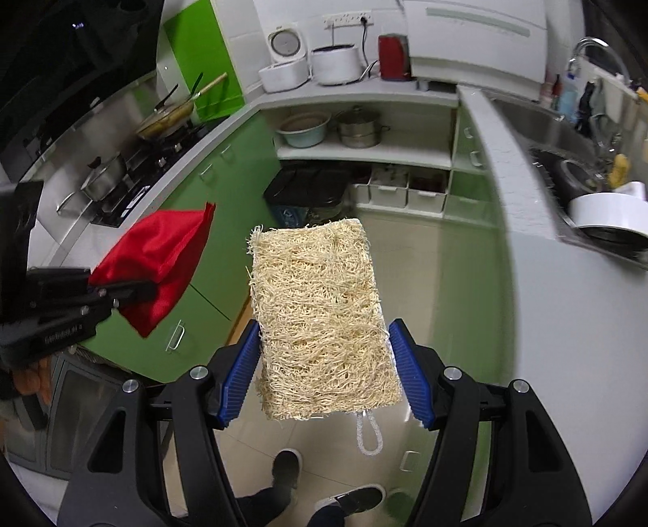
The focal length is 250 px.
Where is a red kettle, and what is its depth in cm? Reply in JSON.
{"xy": [394, 57], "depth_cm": 78.3}
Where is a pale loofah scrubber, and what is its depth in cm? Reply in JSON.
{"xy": [320, 316], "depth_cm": 10.8}
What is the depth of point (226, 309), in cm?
110.2
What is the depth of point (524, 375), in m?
0.171
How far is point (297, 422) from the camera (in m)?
0.883
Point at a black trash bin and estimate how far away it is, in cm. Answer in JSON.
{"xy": [308, 195], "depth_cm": 113.3}
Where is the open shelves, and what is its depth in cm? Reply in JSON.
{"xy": [365, 152], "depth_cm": 117.7}
